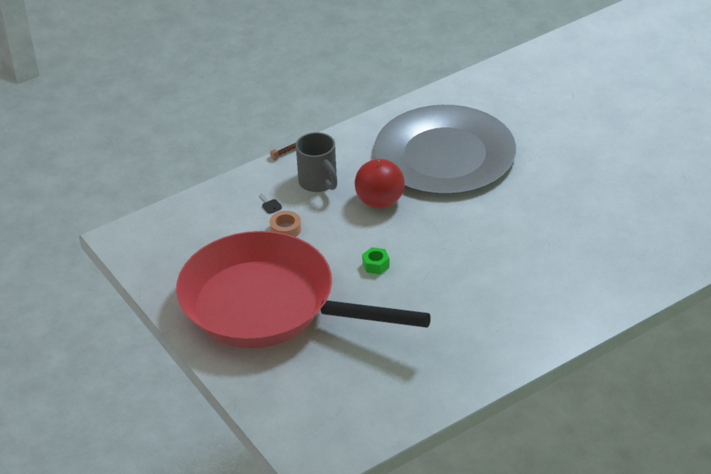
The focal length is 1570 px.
<question>How far away does the mug located at 316,162 sit from the point where this was shot?
a: 4.53 m
b: 2.60 m</question>
<answer>b: 2.60 m</answer>
<question>What distance is the key located at 270,204 from the camera at?
a: 1.41 m
b: 2.61 m</question>
<answer>b: 2.61 m</answer>
<question>So how far is the pan located at 266,290 from the mug located at 316,162?
a: 0.50 m
b: 0.26 m
c: 0.14 m
d: 0.07 m</question>
<answer>b: 0.26 m</answer>
<question>If you stretched a string from the plate located at 446,147 straight to the key located at 270,204, how long would it be?
a: 0.15 m
b: 0.33 m
c: 0.07 m</question>
<answer>b: 0.33 m</answer>
<question>What's the distance to point 295,306 from the camera position?
a: 3.81 m
b: 2.43 m</question>
<answer>b: 2.43 m</answer>
<question>Find the distance between the plate located at 446,147 and the camera.
a: 2.71 m
b: 4.38 m</question>
<answer>a: 2.71 m</answer>
